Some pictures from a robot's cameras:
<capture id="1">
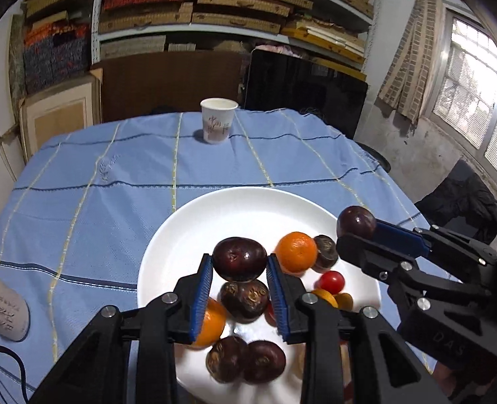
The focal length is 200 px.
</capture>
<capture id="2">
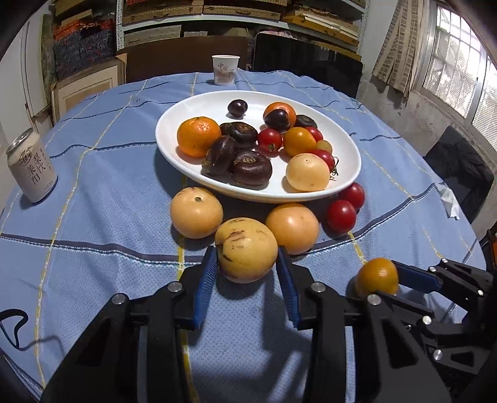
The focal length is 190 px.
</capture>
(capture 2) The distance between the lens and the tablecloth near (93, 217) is 14.1 cm.
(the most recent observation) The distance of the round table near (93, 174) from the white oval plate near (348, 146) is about 33.0 cm.
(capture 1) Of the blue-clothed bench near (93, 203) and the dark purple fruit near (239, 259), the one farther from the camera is the blue-clothed bench.
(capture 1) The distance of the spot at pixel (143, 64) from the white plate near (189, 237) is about 113.5 cm.
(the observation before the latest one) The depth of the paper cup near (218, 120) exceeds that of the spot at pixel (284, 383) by 23.8 cm.
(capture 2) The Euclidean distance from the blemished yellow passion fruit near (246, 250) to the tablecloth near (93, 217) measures 15.3 cm.
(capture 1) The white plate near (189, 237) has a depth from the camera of 21.4 cm.
